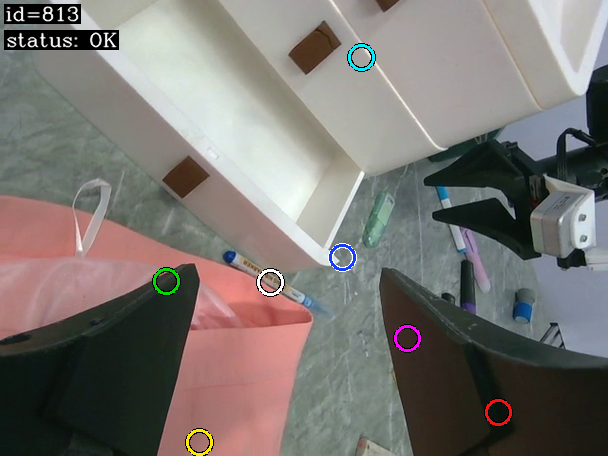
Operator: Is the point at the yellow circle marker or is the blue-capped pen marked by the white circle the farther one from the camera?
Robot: As for the point at the yellow circle marker and the blue-capped pen marked by the white circle, the farther away is the blue-capped pen marked by the white circle.
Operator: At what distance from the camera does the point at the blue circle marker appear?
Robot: The distance from the camera to the point at the blue circle marker is 429mm.
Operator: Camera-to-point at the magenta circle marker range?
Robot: From where the picture was taken, the point at the magenta circle marker is about 113mm away.
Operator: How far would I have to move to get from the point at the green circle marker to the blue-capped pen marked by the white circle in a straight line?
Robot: The distance from the point at the green circle marker to the blue-capped pen marked by the white circle is 227mm.
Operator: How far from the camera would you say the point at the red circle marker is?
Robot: The depth at the point at the red circle marker is 61mm.
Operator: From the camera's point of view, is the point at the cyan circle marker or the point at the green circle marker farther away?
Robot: Measured from the camera, the farther of the point at the green circle marker and the point at the cyan circle marker is the point at the cyan circle marker.
